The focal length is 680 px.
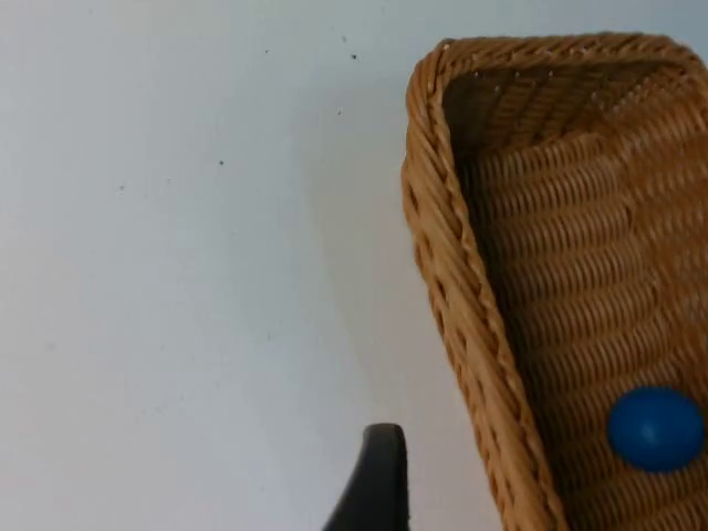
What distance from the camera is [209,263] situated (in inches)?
11.75

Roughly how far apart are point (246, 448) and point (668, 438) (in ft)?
0.666

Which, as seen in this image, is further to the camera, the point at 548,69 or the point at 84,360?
the point at 548,69

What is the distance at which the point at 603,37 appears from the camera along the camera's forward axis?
0.335m

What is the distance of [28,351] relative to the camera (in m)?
0.263

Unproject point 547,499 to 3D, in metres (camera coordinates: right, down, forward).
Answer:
(0.074, 0.087, 0.268)

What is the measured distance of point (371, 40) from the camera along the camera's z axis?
1.184 ft

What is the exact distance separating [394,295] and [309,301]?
4.4 centimetres

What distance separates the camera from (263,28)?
33.6 cm

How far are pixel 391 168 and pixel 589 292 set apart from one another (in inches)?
5.07

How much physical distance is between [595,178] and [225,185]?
212 mm

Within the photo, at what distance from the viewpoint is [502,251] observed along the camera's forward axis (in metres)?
0.357

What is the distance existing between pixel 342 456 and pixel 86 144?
0.174 metres

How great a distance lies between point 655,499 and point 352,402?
0.574 ft

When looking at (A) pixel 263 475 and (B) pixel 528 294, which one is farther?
(B) pixel 528 294

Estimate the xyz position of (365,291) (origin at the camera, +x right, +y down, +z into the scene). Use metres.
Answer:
(0.004, 0.007, 0.325)

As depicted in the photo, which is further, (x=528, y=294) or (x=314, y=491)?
(x=528, y=294)

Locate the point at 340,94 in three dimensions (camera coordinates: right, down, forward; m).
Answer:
(-0.009, -0.093, 0.345)

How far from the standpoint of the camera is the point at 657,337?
0.380 meters

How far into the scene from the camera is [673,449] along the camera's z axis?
334 mm

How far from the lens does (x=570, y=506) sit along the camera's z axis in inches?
13.23
